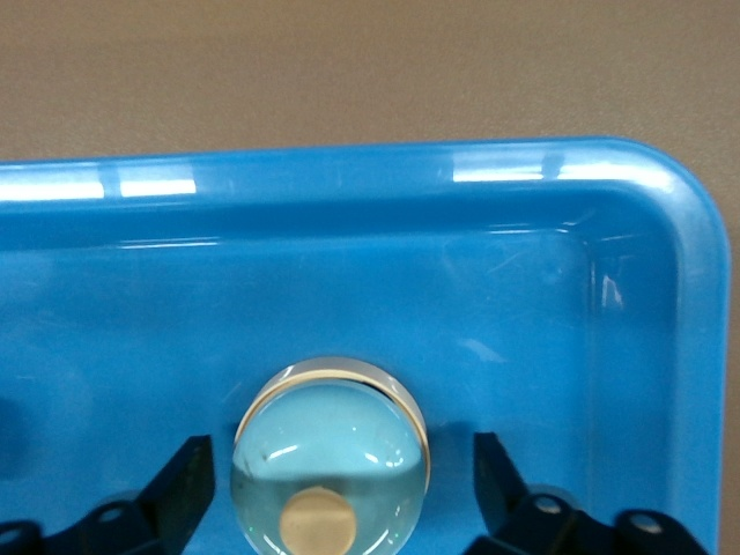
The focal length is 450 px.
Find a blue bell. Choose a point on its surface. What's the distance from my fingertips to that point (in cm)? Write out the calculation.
Where the fingertips would meet: at (343, 442), depth ≈ 16.4 cm
Blue bell: at (330, 453), depth ≈ 11.8 cm
Ahead = object depth - fingertip depth = 11.8 - 16.4 = -4.6 cm
Right of the fingertips ≈ 0.0 cm
Down from the fingertips ≈ -1.3 cm
Distance = √(ahead² + right² + down²) = √((-4.6)² + 0.0² + (-1.3)²) = 4.8 cm
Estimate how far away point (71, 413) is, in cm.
15.5
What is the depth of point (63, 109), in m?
0.147
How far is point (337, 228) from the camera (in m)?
0.142
